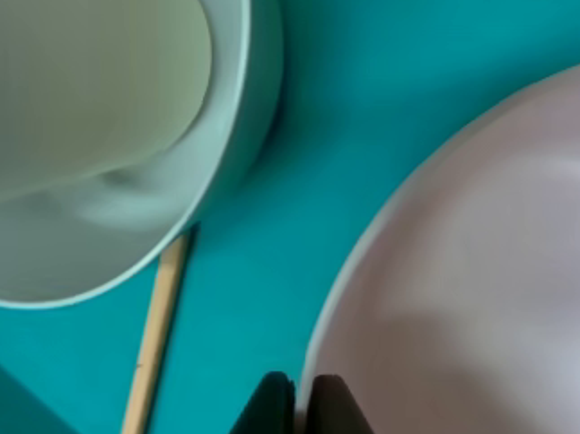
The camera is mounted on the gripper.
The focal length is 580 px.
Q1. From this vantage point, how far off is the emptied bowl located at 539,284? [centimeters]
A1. 12.7 cm

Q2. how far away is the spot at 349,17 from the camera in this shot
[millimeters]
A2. 153 mm

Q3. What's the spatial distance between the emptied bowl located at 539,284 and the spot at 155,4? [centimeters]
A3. 10.3 cm

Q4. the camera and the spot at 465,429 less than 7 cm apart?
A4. no

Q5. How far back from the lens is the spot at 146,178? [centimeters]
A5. 17.3 cm

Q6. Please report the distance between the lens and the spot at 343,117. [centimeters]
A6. 15.7 cm

